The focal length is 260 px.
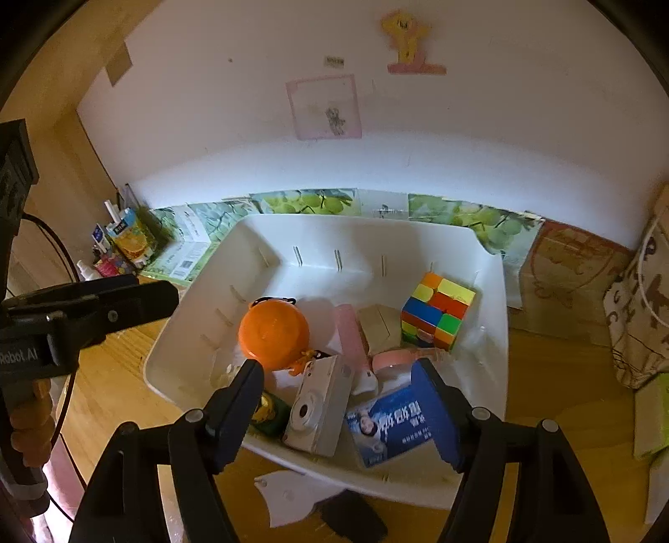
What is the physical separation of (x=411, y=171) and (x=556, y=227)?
0.18 m

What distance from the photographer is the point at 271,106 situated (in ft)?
0.70

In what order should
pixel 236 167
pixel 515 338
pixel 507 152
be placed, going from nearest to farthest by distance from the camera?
1. pixel 507 152
2. pixel 515 338
3. pixel 236 167

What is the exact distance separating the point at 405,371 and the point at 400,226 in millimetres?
148

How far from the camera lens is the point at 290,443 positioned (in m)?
0.20

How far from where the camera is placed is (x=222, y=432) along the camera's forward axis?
6.8 cm

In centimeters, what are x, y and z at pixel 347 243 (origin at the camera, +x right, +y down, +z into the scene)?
(1.1, -6.2, 30.5)

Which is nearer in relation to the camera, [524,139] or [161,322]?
[524,139]

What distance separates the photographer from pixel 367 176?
0.26 metres

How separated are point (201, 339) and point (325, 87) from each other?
30.7 cm

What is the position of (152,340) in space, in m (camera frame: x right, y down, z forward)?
(-0.305, 0.073, 0.339)

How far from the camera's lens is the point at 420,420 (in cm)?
18.6

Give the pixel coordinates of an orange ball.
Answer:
(274, 334)

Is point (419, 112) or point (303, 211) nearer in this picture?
point (419, 112)

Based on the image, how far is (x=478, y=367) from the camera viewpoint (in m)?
0.21

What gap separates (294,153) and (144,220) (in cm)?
45.1

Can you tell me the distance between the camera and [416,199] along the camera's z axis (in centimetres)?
25.8

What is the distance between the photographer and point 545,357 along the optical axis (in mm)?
217
